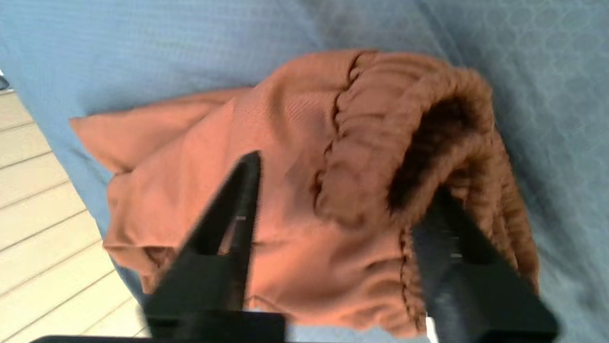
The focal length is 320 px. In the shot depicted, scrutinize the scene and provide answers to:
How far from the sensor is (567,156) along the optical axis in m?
0.119

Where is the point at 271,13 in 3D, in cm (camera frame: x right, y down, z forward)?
(-1.8, -8.3, 16.6)

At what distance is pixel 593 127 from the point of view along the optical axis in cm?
11.1

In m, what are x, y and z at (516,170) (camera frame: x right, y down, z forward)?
(0.091, -0.001, 0.134)

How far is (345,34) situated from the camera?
0.150 metres

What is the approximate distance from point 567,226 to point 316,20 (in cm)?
14.5

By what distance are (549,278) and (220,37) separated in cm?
22.0

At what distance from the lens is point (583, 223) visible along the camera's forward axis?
4.97 inches

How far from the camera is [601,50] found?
0.101 m

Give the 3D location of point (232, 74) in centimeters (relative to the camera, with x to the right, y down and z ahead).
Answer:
(-4.7, -6.3, 20.3)

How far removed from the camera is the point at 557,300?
152 millimetres

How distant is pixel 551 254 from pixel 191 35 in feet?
0.765

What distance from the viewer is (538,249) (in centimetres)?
14.4

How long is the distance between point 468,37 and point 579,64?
0.037 m

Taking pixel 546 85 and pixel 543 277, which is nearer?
pixel 546 85

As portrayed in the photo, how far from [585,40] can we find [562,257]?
0.092 metres

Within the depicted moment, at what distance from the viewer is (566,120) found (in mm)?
114

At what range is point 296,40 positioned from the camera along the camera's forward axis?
0.165 m
